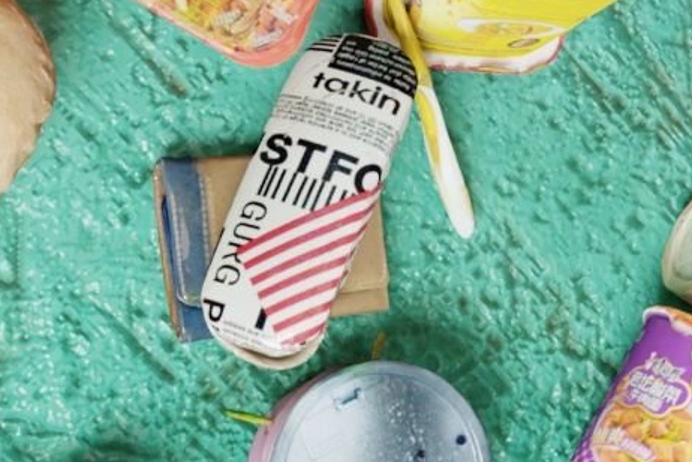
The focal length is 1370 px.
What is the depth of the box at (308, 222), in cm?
65.3
